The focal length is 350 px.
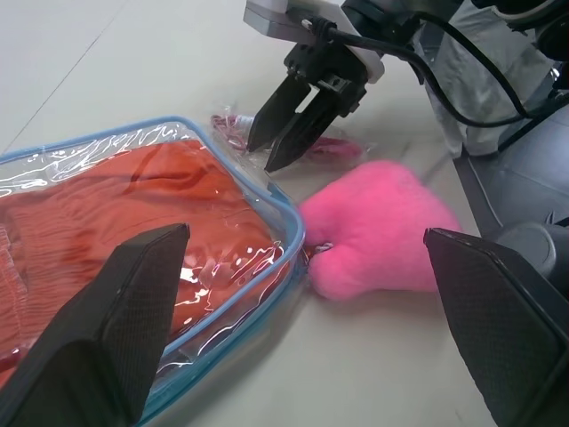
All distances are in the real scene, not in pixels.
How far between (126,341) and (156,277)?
1.6 cm

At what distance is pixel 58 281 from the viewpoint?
193 mm

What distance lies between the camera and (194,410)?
0.614 feet

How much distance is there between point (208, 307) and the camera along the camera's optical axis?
19.2cm

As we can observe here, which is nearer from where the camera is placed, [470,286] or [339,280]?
[470,286]

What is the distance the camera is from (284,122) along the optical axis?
274 mm

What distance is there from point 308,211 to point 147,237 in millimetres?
163

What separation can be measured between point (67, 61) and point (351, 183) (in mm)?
410

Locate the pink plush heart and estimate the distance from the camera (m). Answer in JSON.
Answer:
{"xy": [379, 231], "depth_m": 0.212}

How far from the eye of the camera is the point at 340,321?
0.213 m

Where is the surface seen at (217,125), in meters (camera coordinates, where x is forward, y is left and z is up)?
(0.311, 0.059, 0.078)

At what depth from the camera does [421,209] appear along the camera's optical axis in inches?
8.33

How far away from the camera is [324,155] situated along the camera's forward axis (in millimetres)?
293

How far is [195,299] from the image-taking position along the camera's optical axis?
0.633 feet

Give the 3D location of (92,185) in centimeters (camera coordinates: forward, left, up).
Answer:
(24.0, 13.1, 2.0)

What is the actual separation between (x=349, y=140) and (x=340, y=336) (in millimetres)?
174
